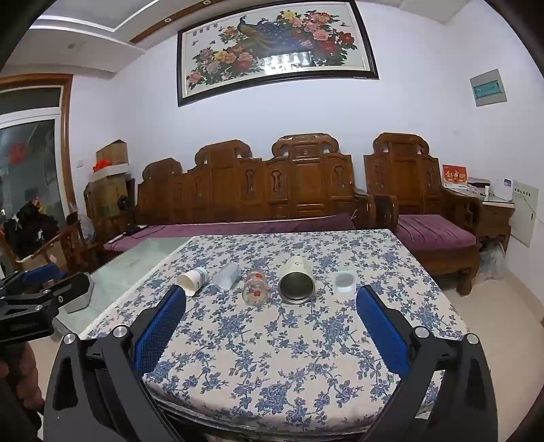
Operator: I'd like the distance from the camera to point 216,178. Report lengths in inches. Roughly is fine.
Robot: 68 in
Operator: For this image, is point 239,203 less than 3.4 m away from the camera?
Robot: yes
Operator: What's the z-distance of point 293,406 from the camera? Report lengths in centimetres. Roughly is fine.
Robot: 24 cm
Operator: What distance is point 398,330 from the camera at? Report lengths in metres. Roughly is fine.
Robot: 0.07 m
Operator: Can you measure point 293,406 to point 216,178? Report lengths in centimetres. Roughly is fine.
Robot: 172 cm
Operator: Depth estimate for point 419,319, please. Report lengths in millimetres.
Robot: 355 mm
